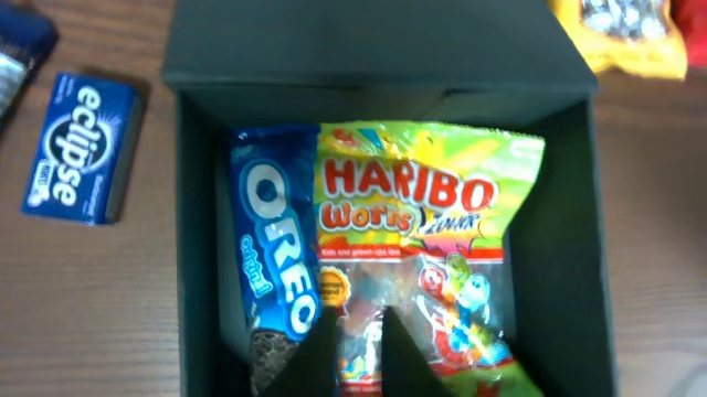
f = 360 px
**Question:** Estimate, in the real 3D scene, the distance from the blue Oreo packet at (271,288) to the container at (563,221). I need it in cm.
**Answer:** About 16.0 centimetres

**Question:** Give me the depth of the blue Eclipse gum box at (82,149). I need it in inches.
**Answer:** About 7.2 inches

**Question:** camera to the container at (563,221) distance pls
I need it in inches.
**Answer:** About 7.7 inches

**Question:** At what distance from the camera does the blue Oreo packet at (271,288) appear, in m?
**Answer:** About 0.174 metres

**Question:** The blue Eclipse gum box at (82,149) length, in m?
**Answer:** About 0.077 metres

